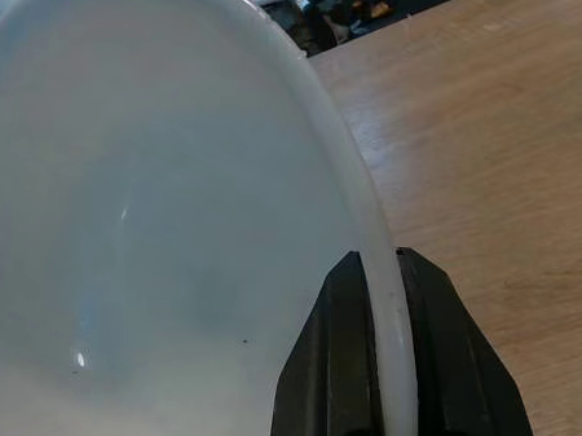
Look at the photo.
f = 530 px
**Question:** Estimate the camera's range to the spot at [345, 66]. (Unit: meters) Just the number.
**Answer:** 0.525

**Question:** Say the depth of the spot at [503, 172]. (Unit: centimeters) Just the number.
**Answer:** 29.3

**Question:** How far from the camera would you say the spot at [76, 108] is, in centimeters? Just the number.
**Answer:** 13.3

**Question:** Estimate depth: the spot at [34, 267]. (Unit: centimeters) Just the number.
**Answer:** 15.2

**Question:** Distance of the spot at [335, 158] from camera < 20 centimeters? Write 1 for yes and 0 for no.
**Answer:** 1

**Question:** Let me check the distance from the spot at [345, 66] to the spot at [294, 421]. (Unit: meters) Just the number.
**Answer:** 0.494

